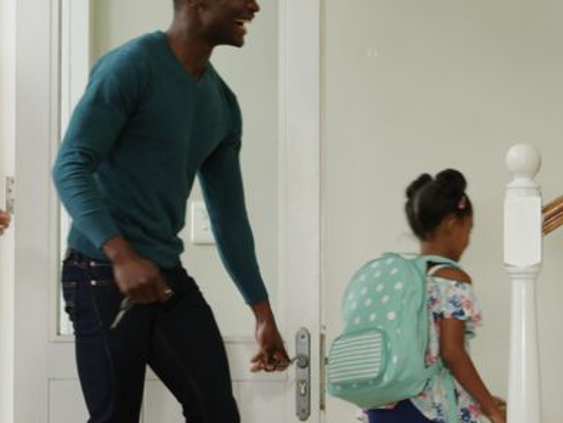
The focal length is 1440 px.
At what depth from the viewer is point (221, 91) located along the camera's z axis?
11.9 feet

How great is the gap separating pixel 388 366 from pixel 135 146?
31.7 inches

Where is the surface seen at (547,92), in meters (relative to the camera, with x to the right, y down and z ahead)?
(0.83, -0.37, 4.48)

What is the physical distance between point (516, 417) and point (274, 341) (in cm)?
69

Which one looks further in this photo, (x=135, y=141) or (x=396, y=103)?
(x=396, y=103)

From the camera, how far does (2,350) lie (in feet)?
13.2

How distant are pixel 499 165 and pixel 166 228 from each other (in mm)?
1336

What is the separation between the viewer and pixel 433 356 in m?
3.43

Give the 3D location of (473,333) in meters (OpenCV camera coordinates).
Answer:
(0.47, 0.30, 3.52)

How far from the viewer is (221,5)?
364cm

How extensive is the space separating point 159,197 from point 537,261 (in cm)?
94

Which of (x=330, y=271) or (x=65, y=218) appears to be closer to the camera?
(x=65, y=218)

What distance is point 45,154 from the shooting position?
3.72 metres

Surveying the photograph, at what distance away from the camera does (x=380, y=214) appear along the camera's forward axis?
4.51 m

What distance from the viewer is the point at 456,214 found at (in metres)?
3.78

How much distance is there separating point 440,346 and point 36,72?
1.26 m

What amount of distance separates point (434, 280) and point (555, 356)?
43.2 inches

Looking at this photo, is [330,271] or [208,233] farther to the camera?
[330,271]

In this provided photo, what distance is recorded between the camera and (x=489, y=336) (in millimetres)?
4453

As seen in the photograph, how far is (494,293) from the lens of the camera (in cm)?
446

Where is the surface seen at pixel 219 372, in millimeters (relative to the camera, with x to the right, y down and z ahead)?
(-151, 394, 3536)
